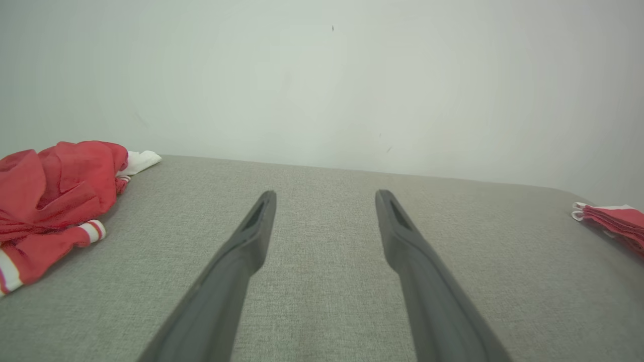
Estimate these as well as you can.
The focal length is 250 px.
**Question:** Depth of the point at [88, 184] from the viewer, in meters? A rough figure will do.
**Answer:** Approximately 0.24 m.

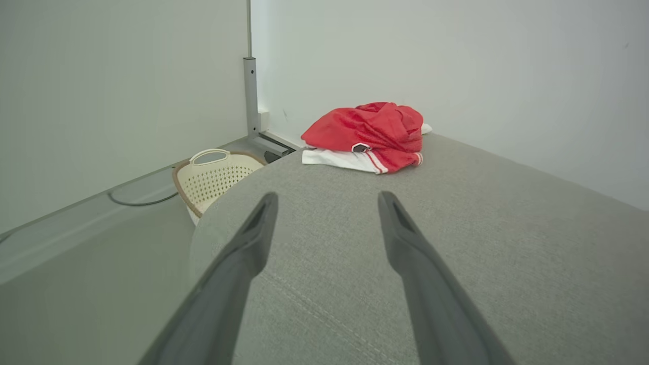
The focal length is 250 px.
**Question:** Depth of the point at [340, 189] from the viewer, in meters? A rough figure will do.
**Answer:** Approximately 0.33 m.

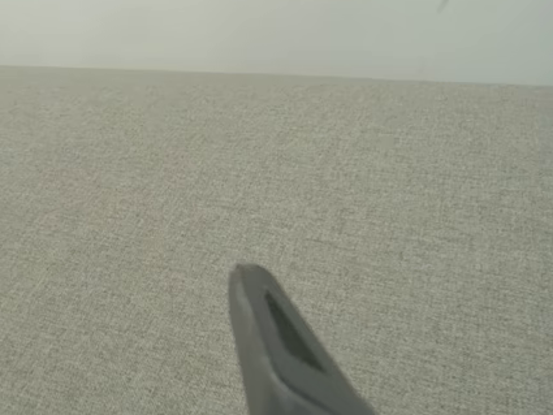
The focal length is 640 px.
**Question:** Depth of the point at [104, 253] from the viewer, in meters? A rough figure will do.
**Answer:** Approximately 0.26 m.

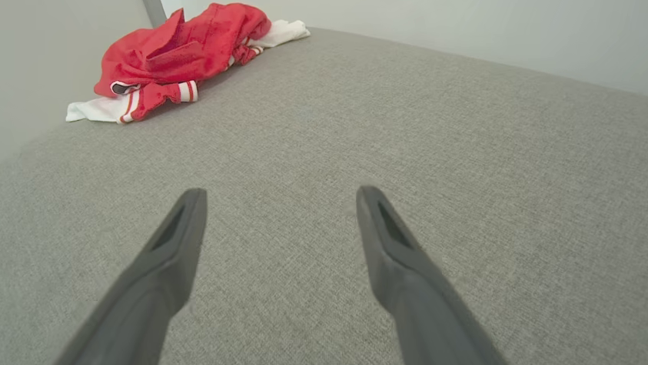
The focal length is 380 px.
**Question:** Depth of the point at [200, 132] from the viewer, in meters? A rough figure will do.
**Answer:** Approximately 0.32 m.

